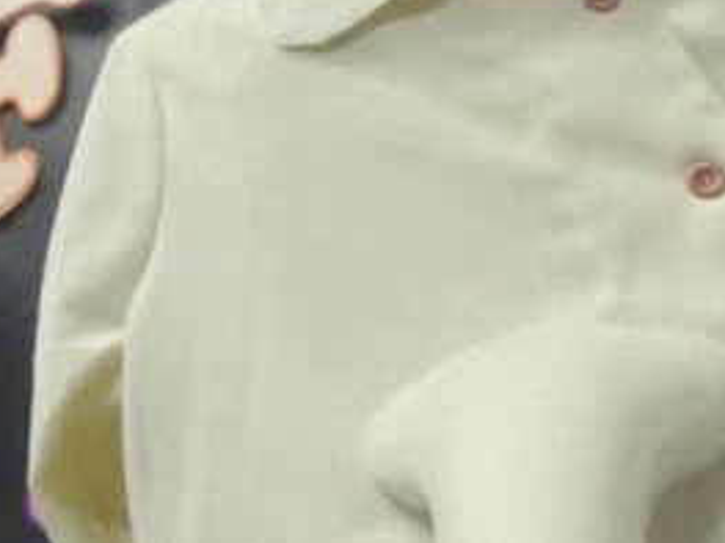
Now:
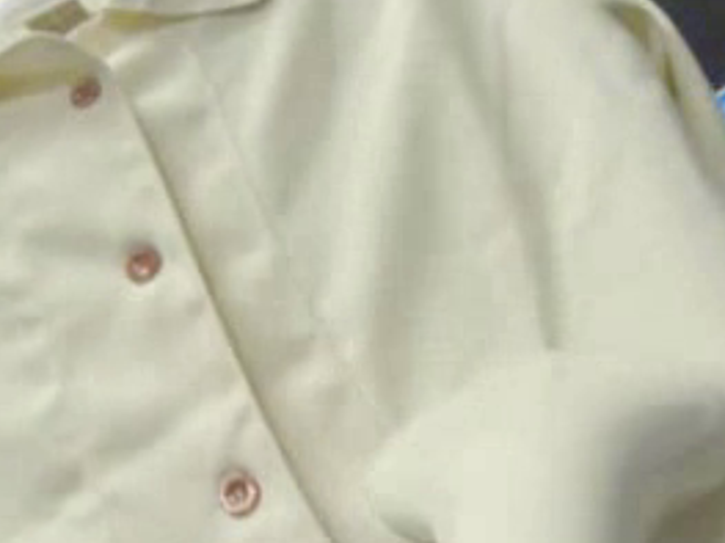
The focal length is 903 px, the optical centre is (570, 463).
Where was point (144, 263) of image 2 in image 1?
[710, 178]
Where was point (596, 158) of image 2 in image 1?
out of view
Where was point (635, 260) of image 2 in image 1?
out of view
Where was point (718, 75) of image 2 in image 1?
out of view
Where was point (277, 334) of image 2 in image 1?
out of view
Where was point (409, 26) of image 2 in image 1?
out of view
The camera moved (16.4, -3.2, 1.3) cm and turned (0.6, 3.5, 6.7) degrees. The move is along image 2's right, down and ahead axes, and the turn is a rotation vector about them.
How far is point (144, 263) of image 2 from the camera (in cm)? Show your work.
Match in image 1: (710, 178)
Lens distortion: too large to triangulate
Estimated depth ≈ 27.8 cm
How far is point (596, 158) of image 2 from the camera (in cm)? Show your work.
Match in image 1: out of view, so can't triangulate
Estimated depth ≈ 29.6 cm
